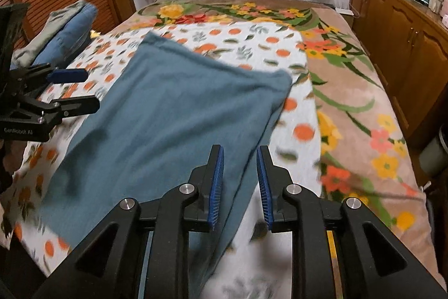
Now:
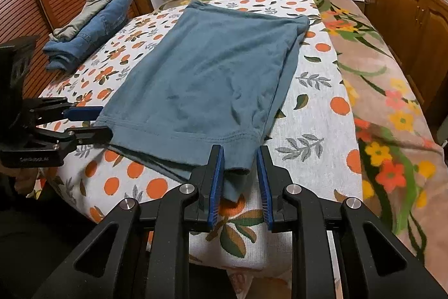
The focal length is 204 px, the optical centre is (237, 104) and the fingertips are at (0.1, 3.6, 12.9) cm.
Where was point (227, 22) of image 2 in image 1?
[183, 75]
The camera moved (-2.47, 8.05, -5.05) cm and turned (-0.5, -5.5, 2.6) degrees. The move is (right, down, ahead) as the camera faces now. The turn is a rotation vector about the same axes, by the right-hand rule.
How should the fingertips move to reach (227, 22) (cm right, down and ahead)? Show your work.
In image 1: (183, 75)
Lens distortion: too large to triangulate
Estimated depth ≈ 26.2 cm
Right of the camera ≈ -1.4 cm
Down from the camera ≈ -11.3 cm
Offset = (right, down, depth) − fingertips = (-1.4, -11.3, 26.2) − (0.1, 3.6, 12.9) = (-1.5, -14.9, 13.3) cm
Between the fingers? no
